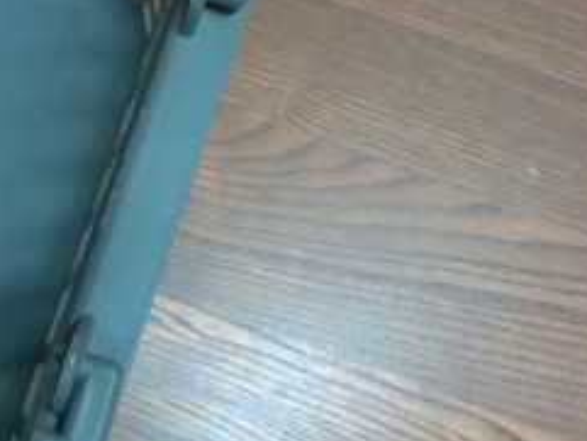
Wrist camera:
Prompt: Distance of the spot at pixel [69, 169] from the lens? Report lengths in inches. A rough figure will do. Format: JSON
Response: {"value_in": 17}

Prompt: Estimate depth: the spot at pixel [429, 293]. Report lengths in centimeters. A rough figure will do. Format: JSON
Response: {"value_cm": 49}

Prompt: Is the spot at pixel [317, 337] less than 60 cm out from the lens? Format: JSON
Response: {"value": true}

